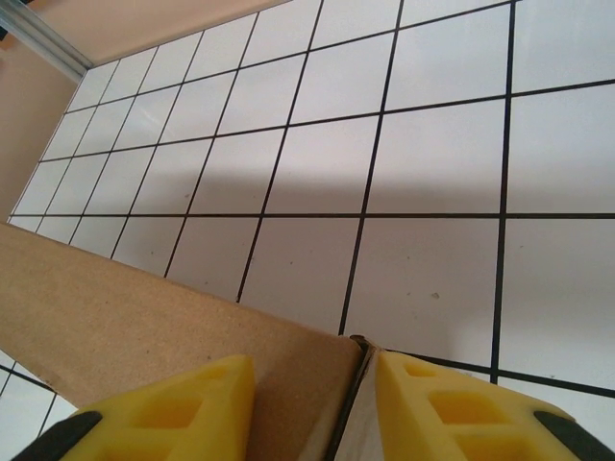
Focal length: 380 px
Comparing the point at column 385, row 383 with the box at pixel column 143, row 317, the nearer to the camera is the point at column 385, row 383.
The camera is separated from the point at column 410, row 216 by twenty-eight centimetres.
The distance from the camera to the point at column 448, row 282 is twenty-five centimetres.
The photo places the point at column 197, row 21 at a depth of fifty-seven centimetres.
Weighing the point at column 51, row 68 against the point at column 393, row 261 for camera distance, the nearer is the point at column 393, row 261.
